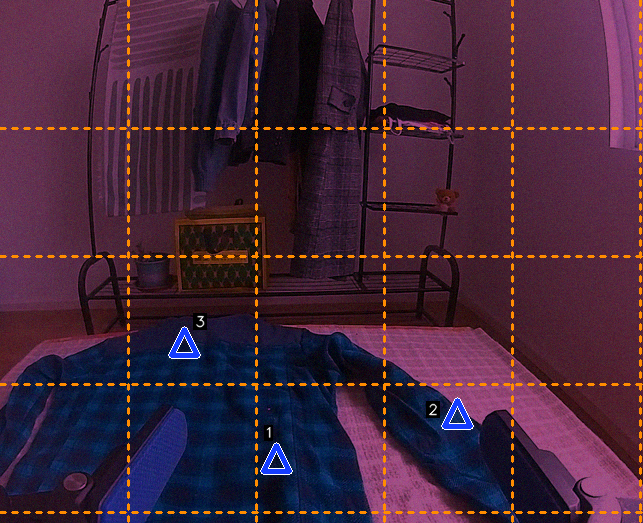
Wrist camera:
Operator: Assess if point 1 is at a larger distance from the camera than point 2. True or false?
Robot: False.
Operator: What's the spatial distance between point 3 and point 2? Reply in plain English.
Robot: The actual distance between point 3 and point 2 is close to 53.7 centimetres.
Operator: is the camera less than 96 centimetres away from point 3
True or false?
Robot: True.
